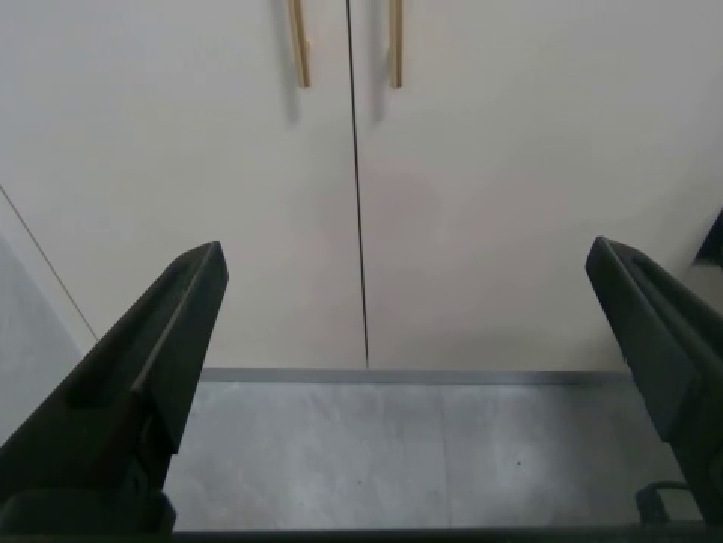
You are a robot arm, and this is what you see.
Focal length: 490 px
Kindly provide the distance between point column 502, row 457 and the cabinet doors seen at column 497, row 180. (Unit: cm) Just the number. 46.8
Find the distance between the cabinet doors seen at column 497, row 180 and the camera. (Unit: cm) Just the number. 51.8
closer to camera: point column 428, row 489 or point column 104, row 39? point column 104, row 39
